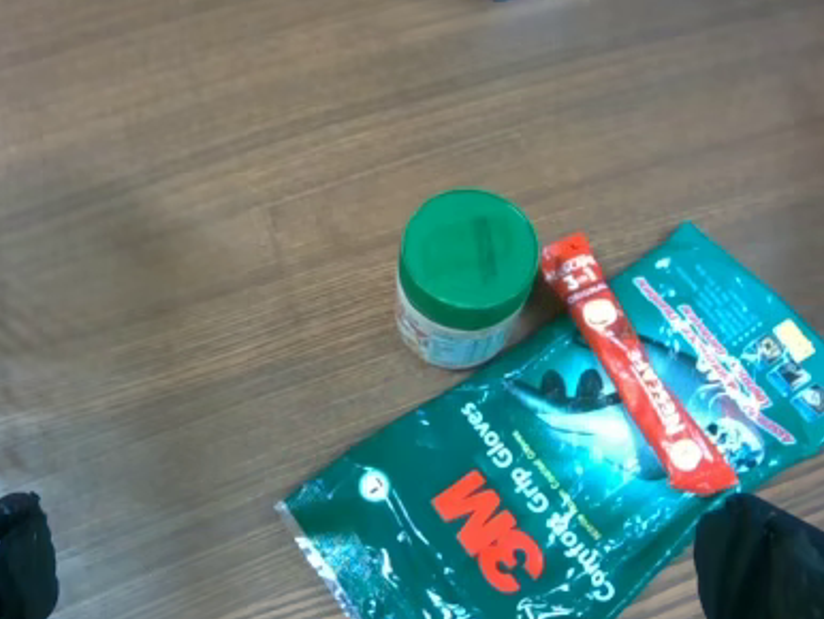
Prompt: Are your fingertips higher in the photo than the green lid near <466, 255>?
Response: Nope.

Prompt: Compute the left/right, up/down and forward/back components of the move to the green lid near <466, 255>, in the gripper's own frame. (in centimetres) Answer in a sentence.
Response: Move the gripper 3.8 cm right, 5.8 cm down and 22.8 cm forward.

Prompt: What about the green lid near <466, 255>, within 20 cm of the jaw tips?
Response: Nope

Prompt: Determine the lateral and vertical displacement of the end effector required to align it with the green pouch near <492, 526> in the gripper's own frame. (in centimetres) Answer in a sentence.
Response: Shift 5.1 cm right and 17.9 cm down.

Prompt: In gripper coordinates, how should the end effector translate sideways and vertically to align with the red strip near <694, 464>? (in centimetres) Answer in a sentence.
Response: To center the red strip near <694, 464> on the tool axis, the gripper moves 15.4 cm right and 15.9 cm down.

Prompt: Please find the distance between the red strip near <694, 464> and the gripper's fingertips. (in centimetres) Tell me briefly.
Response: roughly 29.8 cm

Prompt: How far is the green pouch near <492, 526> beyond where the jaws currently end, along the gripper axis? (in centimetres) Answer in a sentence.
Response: I'd say 17.8 cm.

